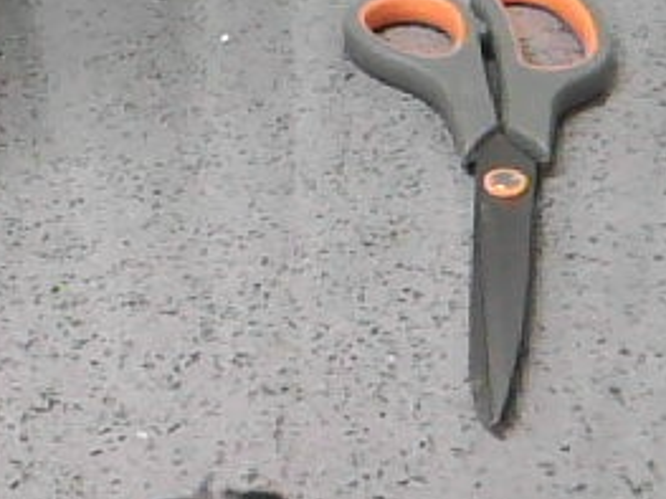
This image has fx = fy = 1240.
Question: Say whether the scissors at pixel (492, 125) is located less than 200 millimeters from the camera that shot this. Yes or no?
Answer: no

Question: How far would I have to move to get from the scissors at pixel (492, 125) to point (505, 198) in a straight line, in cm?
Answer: approximately 3 centimeters

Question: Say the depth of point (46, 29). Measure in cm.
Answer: approximately 41 centimeters

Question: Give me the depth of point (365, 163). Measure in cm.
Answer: approximately 35 centimeters

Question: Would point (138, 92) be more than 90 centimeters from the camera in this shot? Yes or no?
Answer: no

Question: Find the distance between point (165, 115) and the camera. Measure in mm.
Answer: approximately 369 millimeters

